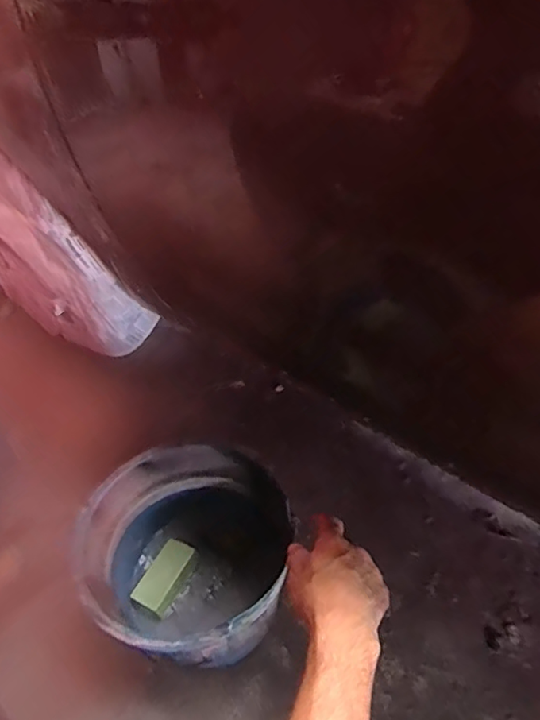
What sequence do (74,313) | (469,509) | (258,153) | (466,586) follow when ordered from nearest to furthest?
1. (466,586)
2. (469,509)
3. (74,313)
4. (258,153)

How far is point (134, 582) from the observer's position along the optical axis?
74.9cm

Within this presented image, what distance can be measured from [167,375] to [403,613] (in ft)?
2.22

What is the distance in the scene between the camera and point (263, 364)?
1.10 metres

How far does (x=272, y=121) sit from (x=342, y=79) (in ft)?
0.55

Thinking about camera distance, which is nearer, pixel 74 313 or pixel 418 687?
pixel 418 687

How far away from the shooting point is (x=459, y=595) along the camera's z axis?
2.650 feet

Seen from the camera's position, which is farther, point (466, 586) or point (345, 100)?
point (345, 100)

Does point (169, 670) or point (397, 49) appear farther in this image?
point (397, 49)

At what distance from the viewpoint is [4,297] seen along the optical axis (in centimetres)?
136.3

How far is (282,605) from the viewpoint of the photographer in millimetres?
763

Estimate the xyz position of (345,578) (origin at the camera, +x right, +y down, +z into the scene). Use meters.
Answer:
(0.067, 0.196, 0.494)

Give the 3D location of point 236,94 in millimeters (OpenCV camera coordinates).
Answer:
(-74, -577, 1199)

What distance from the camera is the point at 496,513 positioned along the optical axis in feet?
2.93

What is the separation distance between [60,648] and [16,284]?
75.6 cm

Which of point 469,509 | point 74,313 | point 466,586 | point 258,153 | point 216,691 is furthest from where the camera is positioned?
point 258,153

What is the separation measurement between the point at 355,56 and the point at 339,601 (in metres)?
1.01

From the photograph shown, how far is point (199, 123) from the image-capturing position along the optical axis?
122.4 centimetres

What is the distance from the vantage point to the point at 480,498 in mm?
916

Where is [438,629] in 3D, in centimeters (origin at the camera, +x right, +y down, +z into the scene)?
(23.9, 38.1, 78.0)

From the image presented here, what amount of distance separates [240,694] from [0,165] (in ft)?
2.59

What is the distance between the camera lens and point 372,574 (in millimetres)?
526

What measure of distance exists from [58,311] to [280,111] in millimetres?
630
